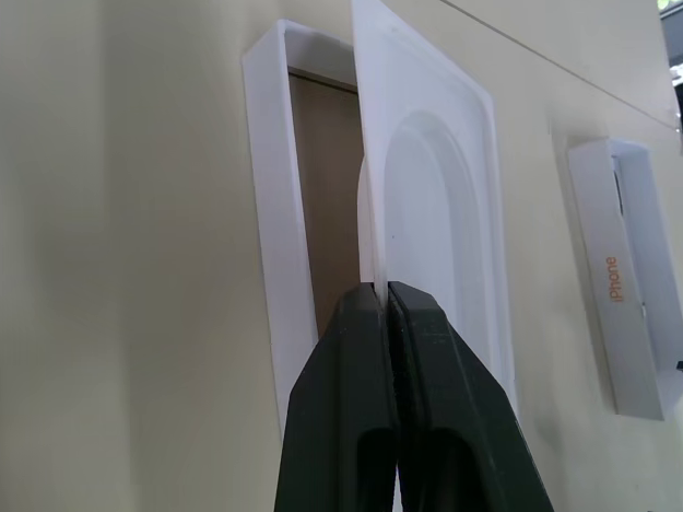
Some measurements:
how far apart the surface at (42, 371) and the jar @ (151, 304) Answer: no jar in this image
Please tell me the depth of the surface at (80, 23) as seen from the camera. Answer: about 4.0 in
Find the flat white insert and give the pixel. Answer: (443, 202)
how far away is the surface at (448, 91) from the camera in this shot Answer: about 6.8 in
